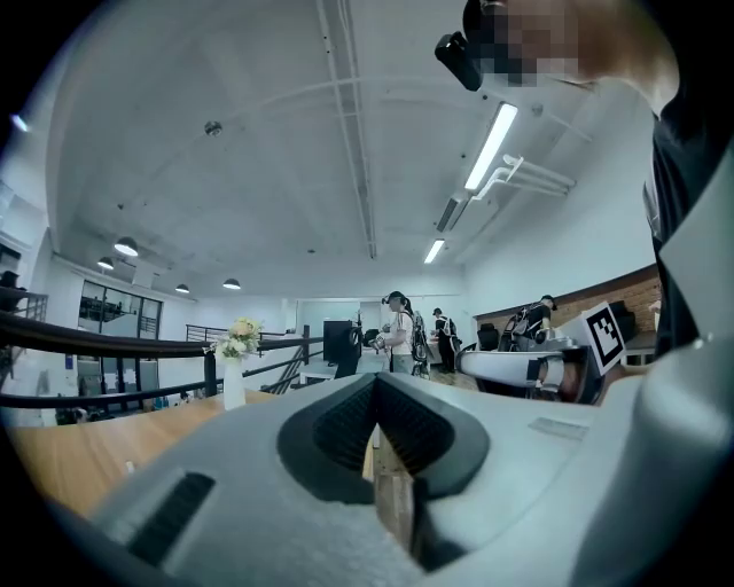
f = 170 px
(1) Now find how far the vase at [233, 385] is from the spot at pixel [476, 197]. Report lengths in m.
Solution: ~3.11 m.
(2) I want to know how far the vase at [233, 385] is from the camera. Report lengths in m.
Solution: ~0.55 m.
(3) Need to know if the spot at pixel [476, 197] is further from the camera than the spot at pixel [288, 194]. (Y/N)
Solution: N.
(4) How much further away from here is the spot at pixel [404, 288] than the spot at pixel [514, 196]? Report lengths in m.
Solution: ~3.05 m.
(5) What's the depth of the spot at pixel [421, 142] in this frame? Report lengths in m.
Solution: ~1.89 m.
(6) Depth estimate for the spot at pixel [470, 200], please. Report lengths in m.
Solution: ~2.17 m.
